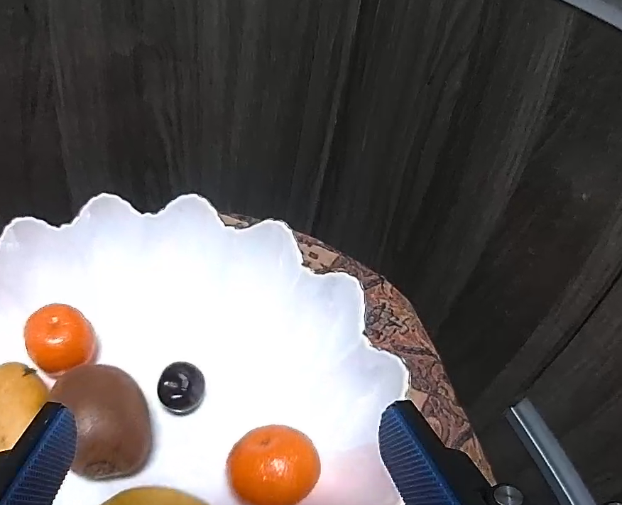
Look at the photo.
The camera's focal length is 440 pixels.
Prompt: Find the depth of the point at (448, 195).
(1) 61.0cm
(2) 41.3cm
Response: 2

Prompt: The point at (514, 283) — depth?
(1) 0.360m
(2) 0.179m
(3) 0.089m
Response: 1

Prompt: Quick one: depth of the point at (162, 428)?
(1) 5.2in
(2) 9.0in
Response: 2

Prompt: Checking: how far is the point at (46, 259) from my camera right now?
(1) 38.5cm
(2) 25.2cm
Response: 2

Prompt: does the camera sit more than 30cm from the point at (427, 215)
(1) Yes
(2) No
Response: 1

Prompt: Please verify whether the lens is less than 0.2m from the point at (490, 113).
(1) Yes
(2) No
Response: 2

